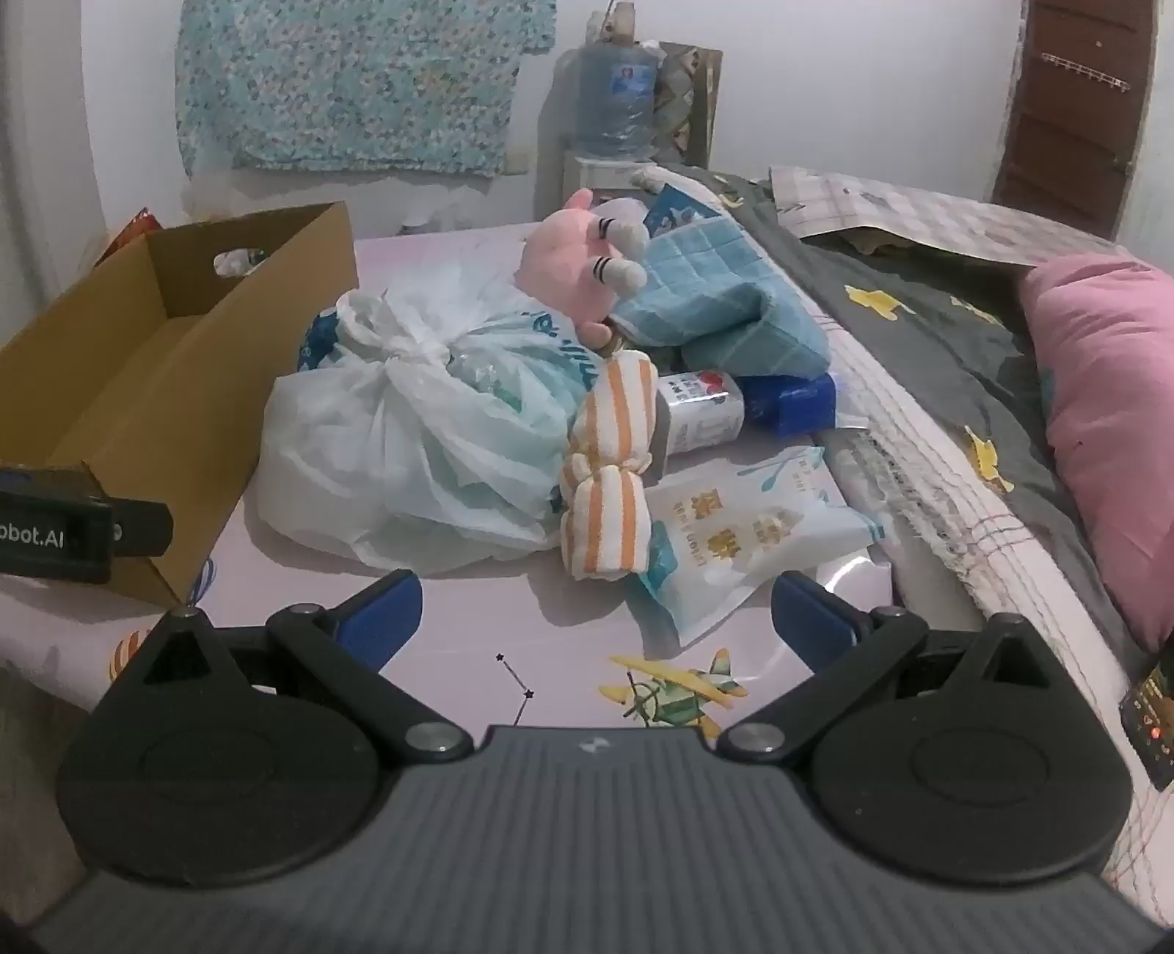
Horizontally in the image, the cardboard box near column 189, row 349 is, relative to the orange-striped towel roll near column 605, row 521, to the left.
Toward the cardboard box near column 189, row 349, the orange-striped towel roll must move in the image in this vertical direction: up.
